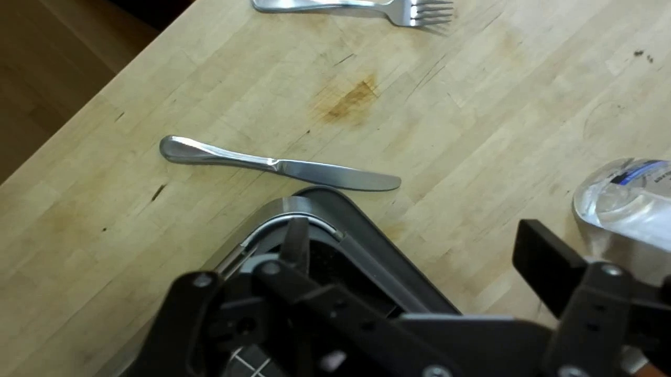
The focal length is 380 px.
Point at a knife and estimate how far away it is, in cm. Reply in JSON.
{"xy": [278, 165], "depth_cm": 39.6}
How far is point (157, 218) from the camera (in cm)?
39.6
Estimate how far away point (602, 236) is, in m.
0.466
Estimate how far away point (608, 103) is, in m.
0.434
